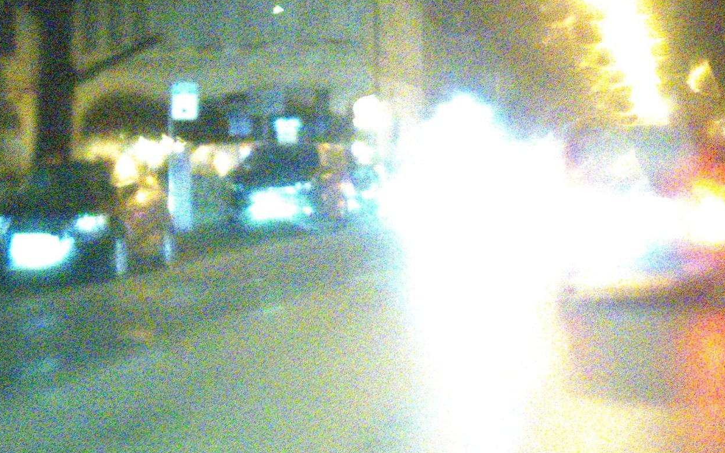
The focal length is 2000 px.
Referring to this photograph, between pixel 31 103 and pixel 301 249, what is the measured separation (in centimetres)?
3106

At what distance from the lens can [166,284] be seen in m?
25.4

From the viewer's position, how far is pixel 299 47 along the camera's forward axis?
6675 centimetres

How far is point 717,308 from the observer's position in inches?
830

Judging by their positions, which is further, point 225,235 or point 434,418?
point 225,235

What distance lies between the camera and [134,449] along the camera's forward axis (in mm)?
10738

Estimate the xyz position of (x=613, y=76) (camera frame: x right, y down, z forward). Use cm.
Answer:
(638, -381, 5097)

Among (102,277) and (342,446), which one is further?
(102,277)

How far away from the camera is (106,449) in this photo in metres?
10.6

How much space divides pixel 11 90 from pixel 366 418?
5856 centimetres

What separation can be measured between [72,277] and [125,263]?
27.9 inches

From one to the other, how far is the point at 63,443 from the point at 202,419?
112 cm

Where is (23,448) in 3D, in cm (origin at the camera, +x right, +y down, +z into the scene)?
(-180, 117, 1067)

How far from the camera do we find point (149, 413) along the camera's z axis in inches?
478

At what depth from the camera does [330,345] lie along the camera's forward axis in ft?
54.4

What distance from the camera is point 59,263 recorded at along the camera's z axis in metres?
25.1

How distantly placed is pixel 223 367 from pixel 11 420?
3070mm

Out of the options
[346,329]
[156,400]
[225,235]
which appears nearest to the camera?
[156,400]

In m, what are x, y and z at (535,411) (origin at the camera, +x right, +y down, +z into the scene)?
(1.05, 1.11, 12.14)

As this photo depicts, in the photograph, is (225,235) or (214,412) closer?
(214,412)

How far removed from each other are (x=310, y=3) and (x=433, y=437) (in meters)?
56.2

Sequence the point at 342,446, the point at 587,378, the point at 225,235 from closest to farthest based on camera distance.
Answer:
the point at 342,446, the point at 587,378, the point at 225,235

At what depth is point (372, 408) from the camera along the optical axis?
40.8 feet
